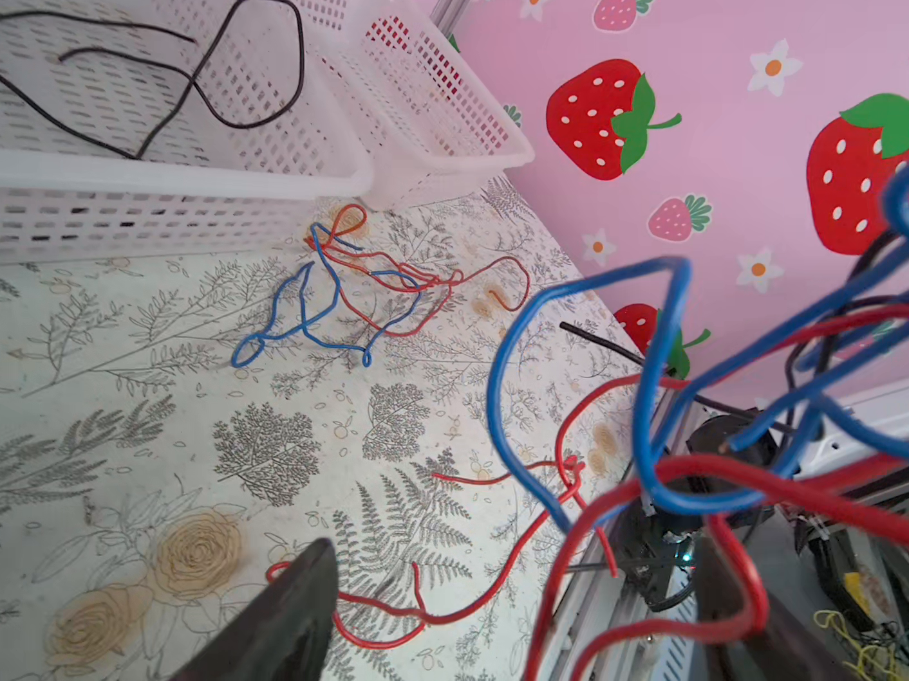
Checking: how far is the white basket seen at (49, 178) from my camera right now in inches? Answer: approximately 6.6 inches
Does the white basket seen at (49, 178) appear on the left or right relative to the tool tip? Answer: left
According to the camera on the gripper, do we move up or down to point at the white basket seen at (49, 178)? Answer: up
